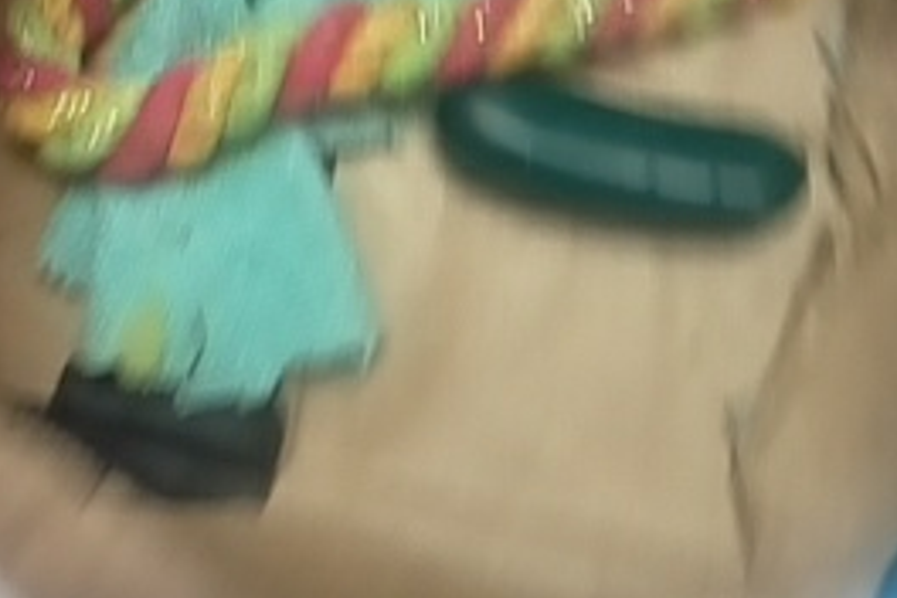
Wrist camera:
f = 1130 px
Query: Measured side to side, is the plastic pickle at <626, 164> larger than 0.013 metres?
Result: yep
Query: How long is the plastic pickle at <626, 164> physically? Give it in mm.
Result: about 77 millimetres
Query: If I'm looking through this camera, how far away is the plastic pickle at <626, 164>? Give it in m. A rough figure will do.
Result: about 0.23 metres
